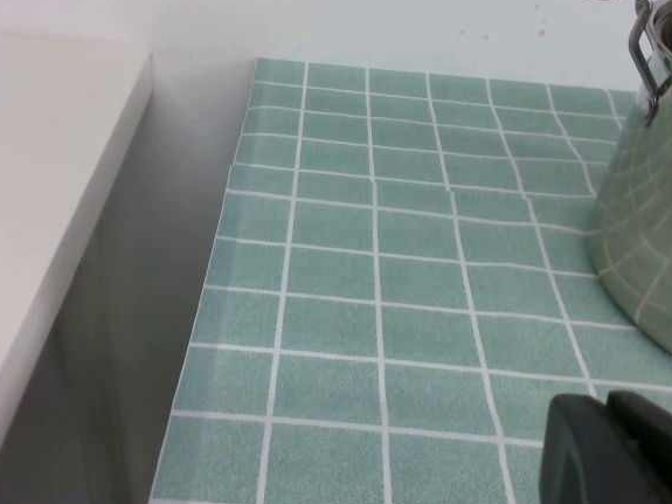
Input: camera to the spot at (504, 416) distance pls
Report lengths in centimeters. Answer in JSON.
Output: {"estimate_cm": 30.6}
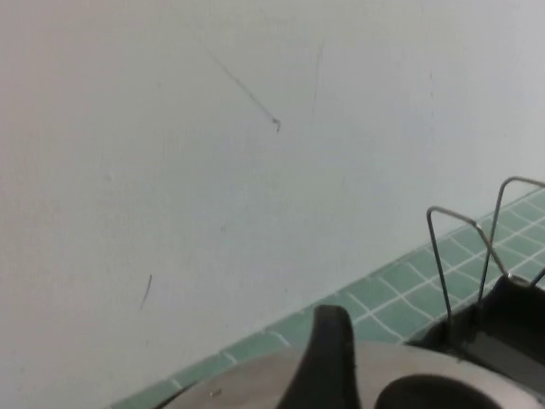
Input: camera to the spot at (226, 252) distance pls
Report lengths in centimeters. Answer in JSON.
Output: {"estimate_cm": 43.8}
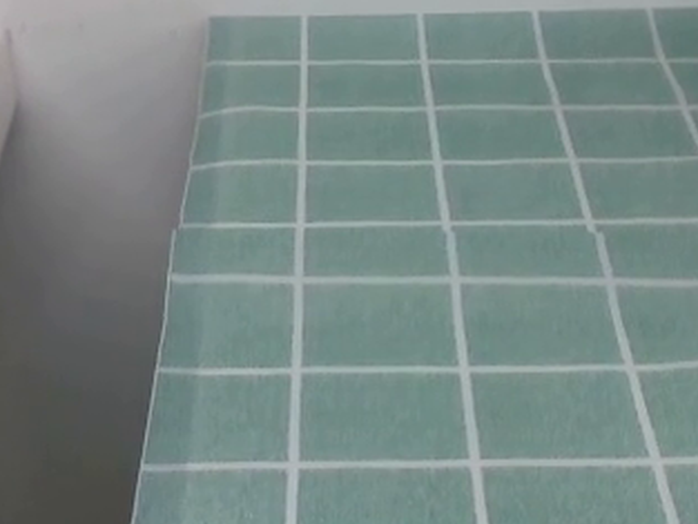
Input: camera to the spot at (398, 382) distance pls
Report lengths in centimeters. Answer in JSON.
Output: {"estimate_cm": 38.0}
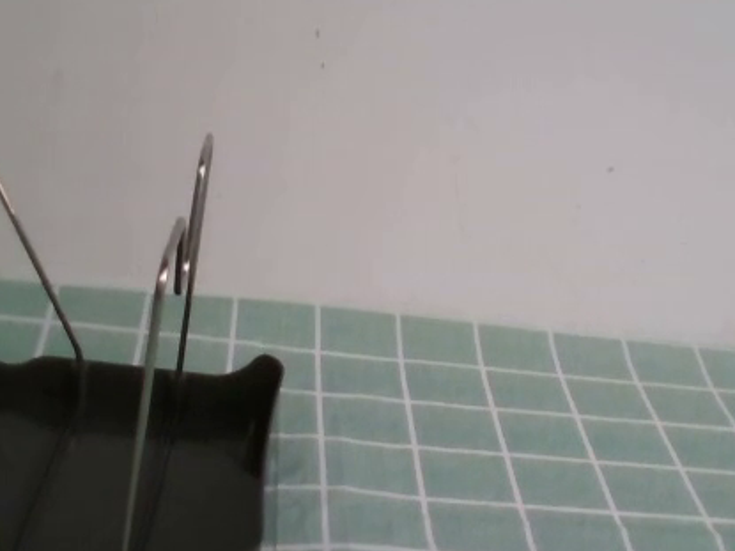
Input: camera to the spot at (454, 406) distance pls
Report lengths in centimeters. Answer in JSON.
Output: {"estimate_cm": 55.4}
